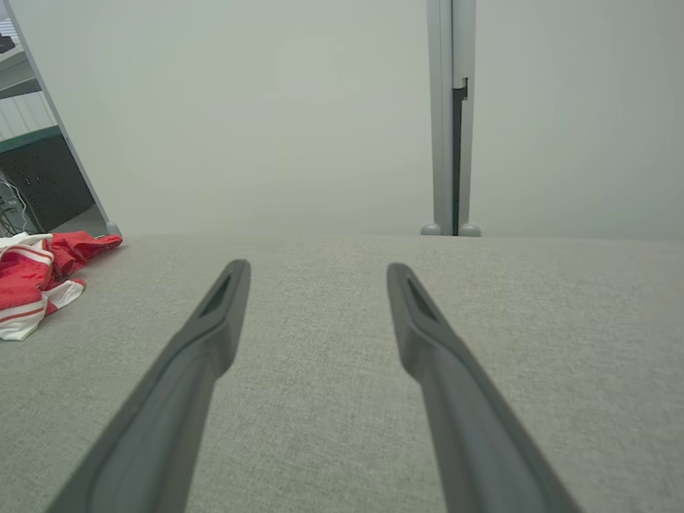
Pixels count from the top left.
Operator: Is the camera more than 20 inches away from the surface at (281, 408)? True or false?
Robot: false
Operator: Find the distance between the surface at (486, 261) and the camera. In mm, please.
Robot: It's roughly 345 millimetres from the lens.
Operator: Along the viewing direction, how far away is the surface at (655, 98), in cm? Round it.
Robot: Estimated at 49 centimetres.
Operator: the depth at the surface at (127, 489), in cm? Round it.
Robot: Roughly 5 centimetres.
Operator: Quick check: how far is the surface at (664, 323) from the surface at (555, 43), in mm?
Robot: ~443 millimetres
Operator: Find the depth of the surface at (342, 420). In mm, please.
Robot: That's 212 millimetres.
